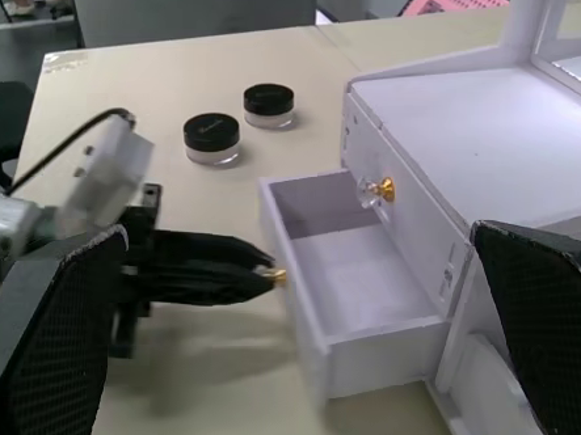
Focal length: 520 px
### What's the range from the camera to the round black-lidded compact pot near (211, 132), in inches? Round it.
Approximately 19 inches.

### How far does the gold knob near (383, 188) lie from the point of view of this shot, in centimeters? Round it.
Approximately 30 centimeters.

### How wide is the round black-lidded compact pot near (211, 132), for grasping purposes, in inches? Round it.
Approximately 2 inches.

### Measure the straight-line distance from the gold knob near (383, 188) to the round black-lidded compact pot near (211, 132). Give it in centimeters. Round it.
Approximately 23 centimeters.

